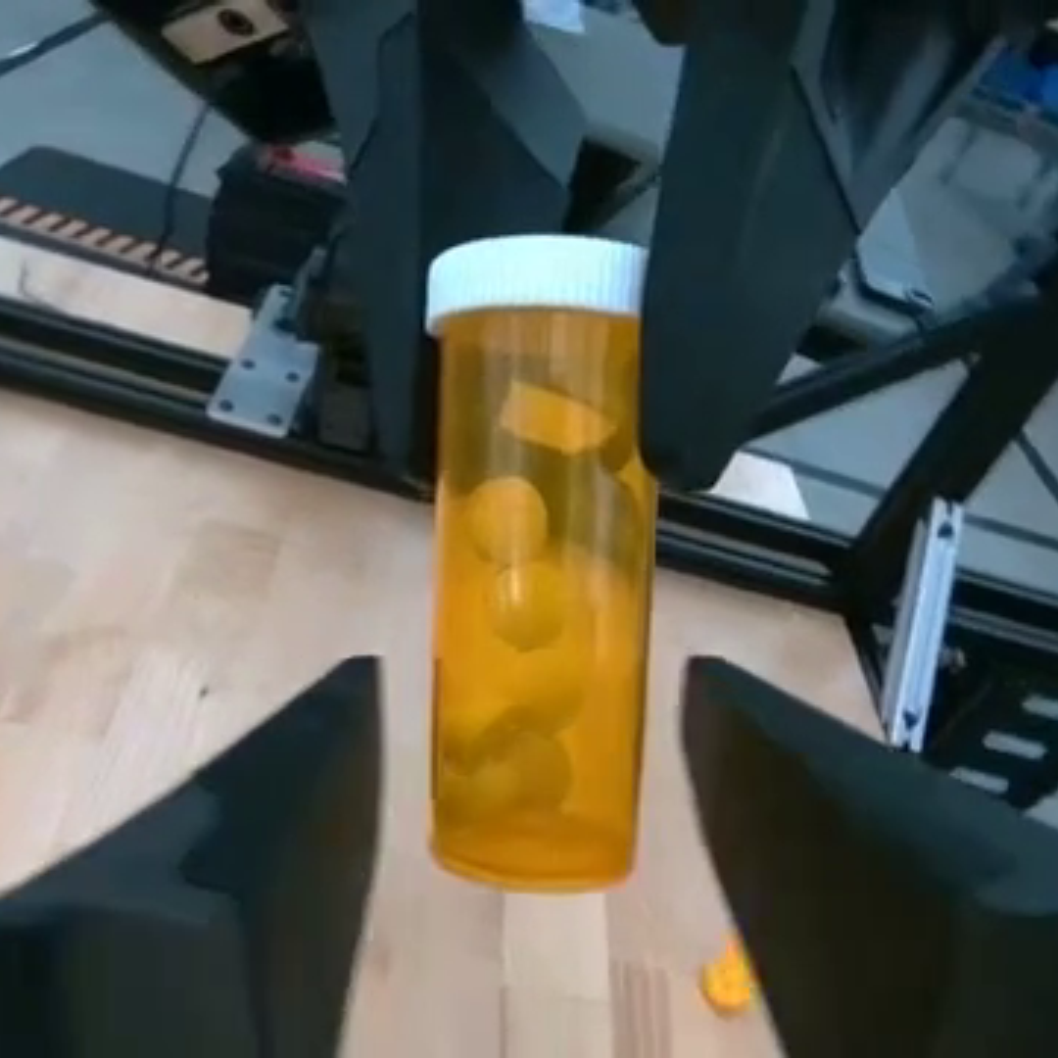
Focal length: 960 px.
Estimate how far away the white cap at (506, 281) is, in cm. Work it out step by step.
Actual size ~ 2.1 cm
Opposite edges: (429, 288), (646, 269)
Size in pixels = sqrt((646 - 429)**2 + (288 - 269)**2) = 218 px
Distance from the camera = focal length * actual size / size in pixels = 960 * 2.1 / 218 = 9.2 cm
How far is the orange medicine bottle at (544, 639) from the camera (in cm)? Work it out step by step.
Actual size ~ 6.2 cm
Opposite edges: (540, 236), (547, 888)
Size in pixels = sqrt((547 - 540)**2 + (888 - 236)**2) = 652 px
Distance from the camera = focal length * actual size / size in pixels = 960 * 6.2 / 652 = 9.1 cm
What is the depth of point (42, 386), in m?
0.58
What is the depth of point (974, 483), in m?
0.57
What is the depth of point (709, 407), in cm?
9.1
